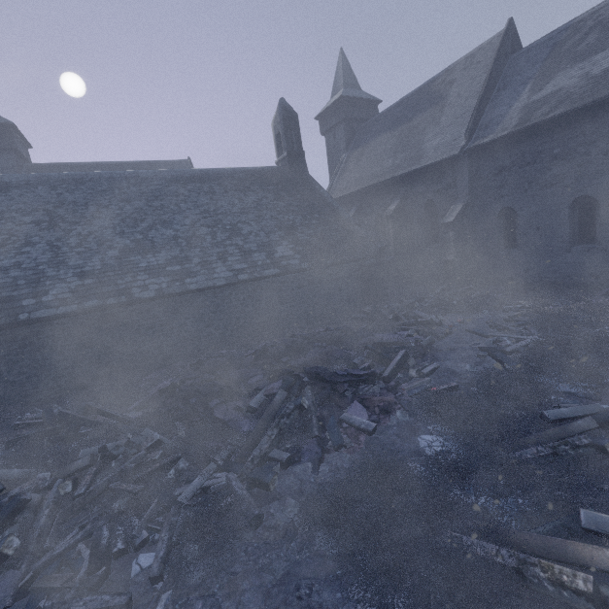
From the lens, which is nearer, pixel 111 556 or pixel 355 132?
pixel 111 556

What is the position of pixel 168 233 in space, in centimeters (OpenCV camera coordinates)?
(-611, -318, 1389)

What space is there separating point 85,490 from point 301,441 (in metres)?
3.78

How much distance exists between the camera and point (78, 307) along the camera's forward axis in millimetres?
10567

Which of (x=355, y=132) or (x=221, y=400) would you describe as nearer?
(x=221, y=400)

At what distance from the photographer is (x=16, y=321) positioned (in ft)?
32.1

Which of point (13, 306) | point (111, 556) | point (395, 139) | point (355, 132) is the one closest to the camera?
point (111, 556)

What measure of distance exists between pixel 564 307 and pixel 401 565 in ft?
37.4

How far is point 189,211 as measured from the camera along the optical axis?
15.2m

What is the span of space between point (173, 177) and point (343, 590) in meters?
18.6

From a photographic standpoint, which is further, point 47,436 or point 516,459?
point 47,436

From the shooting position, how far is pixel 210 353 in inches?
507

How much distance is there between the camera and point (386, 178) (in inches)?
777

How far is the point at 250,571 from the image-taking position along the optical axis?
3.85 meters

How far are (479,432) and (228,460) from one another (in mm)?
4378

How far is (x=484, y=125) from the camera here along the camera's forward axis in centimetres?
1514

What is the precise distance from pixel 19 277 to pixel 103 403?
583 centimetres

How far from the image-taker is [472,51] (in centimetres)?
1789

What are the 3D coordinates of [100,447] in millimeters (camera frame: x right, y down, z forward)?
(-4104, 2868, 6238)

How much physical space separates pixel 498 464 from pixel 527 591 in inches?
63.0

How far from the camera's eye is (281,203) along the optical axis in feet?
57.0

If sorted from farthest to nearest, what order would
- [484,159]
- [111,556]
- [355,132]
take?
[355,132], [484,159], [111,556]

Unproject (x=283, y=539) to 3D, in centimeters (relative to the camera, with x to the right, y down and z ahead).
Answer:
(-29, 318, 422)
